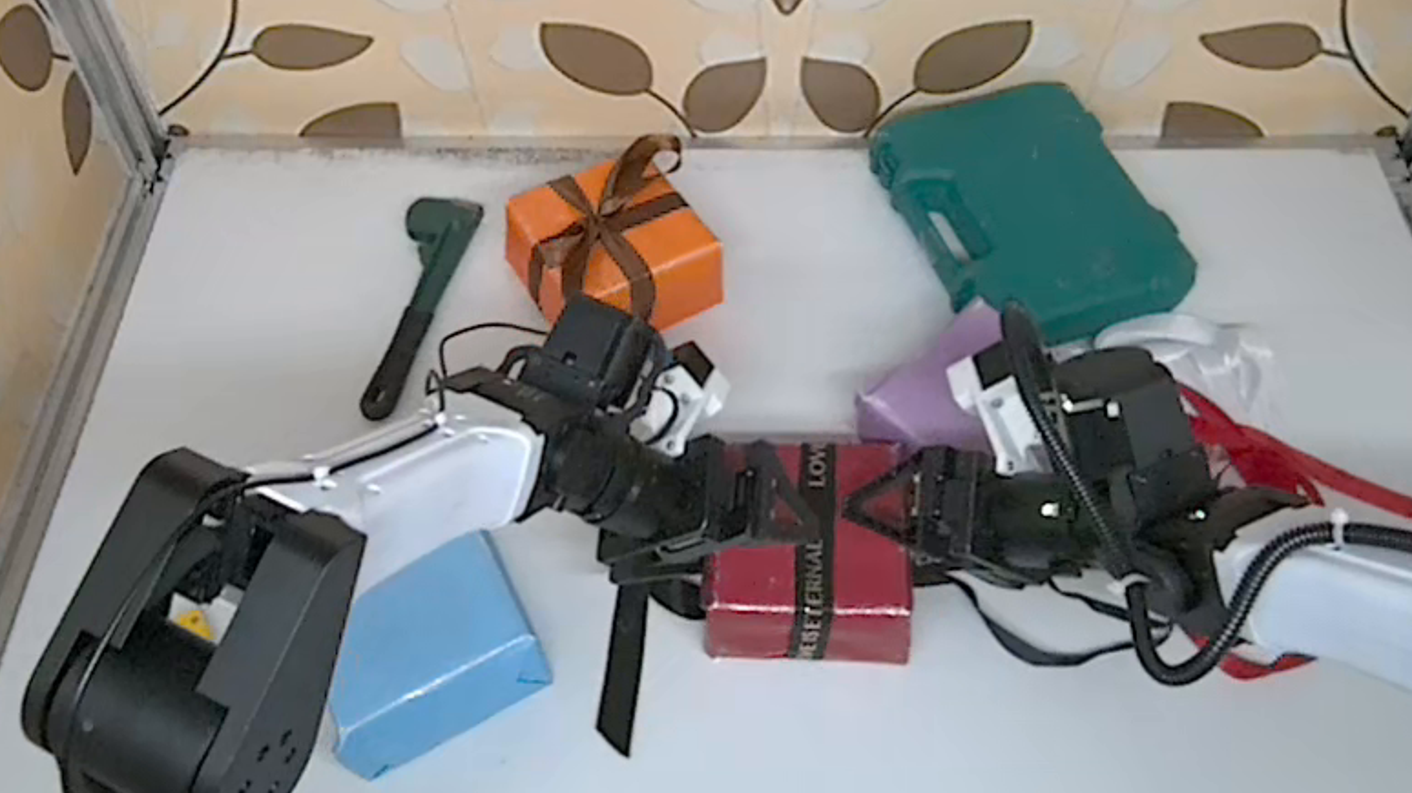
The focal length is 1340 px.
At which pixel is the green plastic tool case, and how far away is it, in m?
(1024, 206), 1.123 m
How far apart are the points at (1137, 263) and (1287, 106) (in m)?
0.287
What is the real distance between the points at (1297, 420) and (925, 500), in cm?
40.0
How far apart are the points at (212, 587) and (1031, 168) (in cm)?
80.1
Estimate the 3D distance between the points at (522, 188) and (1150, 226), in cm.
51.9
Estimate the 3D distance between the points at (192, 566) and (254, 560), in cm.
2.5
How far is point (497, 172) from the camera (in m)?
1.214
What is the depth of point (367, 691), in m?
0.833
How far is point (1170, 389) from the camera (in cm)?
71.9
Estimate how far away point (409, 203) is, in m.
1.162
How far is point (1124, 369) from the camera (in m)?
0.740
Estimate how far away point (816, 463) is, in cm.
92.5
